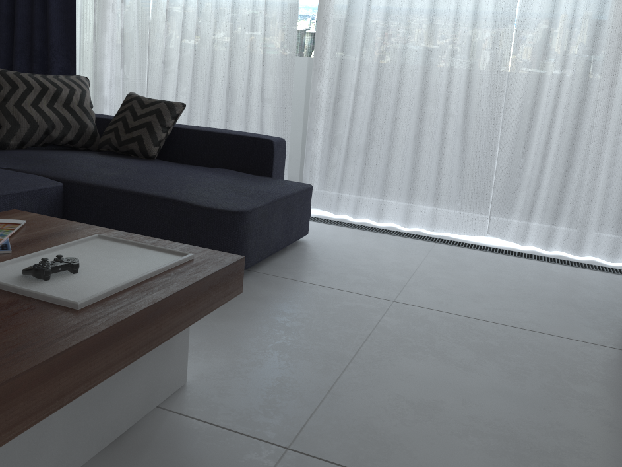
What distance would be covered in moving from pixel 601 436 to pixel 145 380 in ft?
3.70

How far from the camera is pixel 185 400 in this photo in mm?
1493

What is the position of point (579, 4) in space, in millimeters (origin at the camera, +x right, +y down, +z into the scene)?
(1402, -1189, 2949)

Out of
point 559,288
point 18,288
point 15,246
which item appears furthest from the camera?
point 559,288

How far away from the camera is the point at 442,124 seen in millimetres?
3313

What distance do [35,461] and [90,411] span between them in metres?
0.14

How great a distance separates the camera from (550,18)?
2961 millimetres

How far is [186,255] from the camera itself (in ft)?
4.81

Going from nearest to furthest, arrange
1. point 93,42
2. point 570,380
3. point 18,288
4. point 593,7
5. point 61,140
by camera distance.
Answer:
point 18,288 → point 570,380 → point 593,7 → point 61,140 → point 93,42

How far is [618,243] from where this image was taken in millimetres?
3103

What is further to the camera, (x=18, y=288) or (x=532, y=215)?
(x=532, y=215)

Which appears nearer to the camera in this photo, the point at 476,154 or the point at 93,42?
the point at 476,154

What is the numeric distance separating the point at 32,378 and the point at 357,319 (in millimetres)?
1331

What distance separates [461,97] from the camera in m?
3.27

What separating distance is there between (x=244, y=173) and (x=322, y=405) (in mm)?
1689

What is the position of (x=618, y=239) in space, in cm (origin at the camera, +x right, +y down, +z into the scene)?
(162, 3, 310)

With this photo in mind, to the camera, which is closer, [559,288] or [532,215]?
[559,288]

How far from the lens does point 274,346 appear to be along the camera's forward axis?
72.0 inches

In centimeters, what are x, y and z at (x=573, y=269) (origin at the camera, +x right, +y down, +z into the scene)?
(133, 18, 299)

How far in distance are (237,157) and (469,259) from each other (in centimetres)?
134

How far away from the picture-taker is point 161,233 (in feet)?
7.94

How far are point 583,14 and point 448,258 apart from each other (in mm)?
1480

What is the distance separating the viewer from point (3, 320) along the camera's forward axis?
1049mm
